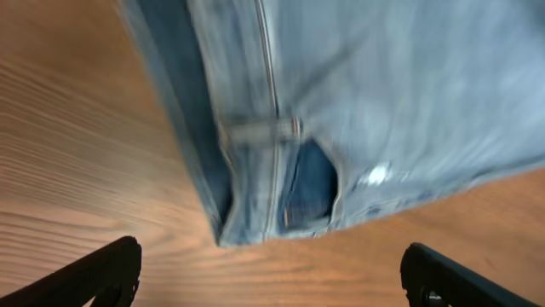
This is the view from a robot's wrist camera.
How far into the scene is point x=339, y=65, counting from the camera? Point x=339, y=65 sits 188 mm from the camera.
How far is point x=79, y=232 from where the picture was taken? The estimated depth of point x=79, y=232 from the camera is 202 mm.
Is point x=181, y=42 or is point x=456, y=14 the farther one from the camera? Comparing point x=181, y=42 with point x=456, y=14, the object at greater depth is point x=456, y=14.
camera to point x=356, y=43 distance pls From the viewpoint of this photo, point x=356, y=43 is 184 mm away.
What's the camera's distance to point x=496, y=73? From the lens, point x=496, y=73 is about 216 mm away.
